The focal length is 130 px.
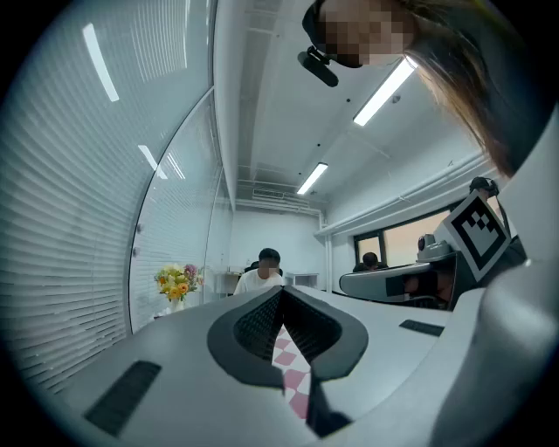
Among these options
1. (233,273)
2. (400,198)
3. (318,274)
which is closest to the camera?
(400,198)

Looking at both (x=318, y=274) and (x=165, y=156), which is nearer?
(x=165, y=156)

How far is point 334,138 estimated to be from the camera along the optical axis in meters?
2.15

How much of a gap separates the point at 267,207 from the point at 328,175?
6.336ft

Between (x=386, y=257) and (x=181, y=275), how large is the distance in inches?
144.47

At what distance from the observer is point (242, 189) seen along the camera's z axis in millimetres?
3783

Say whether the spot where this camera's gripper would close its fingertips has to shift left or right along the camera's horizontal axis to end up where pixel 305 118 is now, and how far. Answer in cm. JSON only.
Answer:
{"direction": "right", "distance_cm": 42.4}

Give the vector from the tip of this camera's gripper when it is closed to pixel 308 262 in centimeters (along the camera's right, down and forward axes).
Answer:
(88.1, 116.8, 385.7)

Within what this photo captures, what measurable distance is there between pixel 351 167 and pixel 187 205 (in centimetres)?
341.6

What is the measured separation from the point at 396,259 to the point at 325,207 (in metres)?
2.64

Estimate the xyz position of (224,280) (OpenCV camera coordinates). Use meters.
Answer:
(-1.347, 1.401, 2.924)

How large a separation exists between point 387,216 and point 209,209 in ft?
10.45

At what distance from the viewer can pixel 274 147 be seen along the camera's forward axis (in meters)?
2.59

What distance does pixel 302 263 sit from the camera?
3914 millimetres

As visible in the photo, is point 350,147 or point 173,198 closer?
point 173,198

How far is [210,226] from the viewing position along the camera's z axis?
1.52 m

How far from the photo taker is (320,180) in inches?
135.40

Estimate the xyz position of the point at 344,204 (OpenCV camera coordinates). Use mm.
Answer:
(1804, -524, 3464)

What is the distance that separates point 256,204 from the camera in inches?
148.17

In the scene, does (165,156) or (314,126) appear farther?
(314,126)

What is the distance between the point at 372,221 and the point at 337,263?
177.3 cm

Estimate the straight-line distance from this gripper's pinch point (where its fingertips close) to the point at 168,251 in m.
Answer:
0.86

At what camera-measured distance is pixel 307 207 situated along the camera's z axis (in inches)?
162.39

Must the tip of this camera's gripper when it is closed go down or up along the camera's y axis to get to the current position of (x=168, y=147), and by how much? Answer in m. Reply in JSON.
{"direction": "up", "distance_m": 0.436}

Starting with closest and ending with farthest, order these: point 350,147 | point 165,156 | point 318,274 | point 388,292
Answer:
point 388,292
point 165,156
point 350,147
point 318,274

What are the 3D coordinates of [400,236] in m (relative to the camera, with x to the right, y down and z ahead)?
(2.694, 0.288, 2.344)

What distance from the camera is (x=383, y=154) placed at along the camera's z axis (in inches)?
82.39
